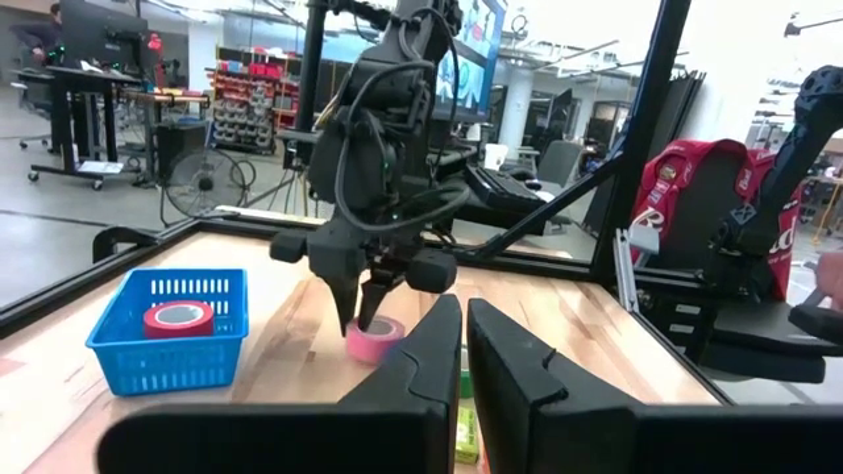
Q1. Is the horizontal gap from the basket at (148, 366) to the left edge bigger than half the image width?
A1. no

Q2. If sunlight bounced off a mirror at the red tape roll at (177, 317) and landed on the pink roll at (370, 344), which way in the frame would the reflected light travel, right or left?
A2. right

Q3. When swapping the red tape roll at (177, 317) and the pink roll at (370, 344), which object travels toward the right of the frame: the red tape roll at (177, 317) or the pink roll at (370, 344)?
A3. the red tape roll

